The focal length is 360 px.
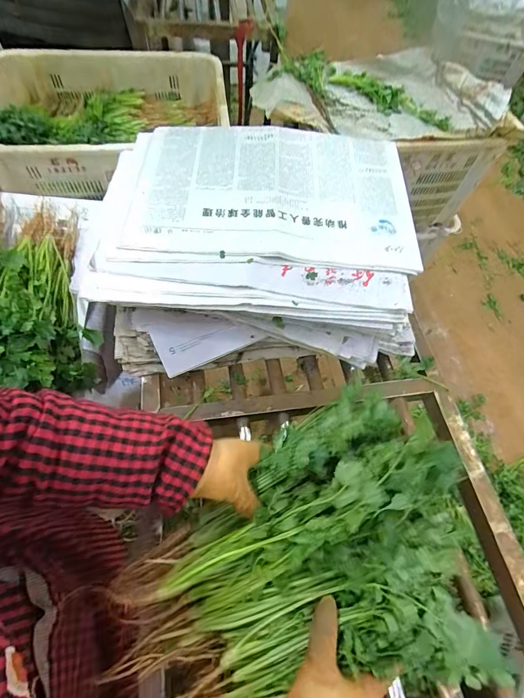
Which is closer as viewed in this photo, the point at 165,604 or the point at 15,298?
the point at 165,604

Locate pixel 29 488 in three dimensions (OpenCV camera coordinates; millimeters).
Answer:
(-196, 117, 299)

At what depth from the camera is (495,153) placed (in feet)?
3.697

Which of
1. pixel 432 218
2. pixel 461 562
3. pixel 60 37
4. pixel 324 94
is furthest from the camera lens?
pixel 432 218

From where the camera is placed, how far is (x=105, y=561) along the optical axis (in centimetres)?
51.0

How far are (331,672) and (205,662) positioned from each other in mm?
137

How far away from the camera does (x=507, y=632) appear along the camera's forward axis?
2.947ft

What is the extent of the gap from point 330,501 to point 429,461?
0.111 meters

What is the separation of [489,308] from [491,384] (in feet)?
1.370

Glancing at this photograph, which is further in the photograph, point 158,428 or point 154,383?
point 154,383

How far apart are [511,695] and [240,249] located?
57.0cm

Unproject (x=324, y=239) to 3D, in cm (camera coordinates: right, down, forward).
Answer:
(8.4, -14.8, 48.0)

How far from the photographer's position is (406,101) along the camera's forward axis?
3.849ft

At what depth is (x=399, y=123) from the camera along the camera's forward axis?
3.749 feet

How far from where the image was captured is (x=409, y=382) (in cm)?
53.7

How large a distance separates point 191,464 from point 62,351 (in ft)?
0.936

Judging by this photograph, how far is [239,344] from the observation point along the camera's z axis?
49.6 centimetres

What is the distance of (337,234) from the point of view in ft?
1.594

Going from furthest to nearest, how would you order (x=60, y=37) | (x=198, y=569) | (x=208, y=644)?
(x=60, y=37)
(x=208, y=644)
(x=198, y=569)

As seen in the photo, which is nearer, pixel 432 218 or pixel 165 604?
pixel 165 604

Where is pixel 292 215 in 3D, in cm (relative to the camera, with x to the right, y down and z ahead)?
(4.2, -18.2, 48.6)

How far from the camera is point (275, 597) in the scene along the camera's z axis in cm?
36.2

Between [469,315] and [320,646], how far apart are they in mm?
1703
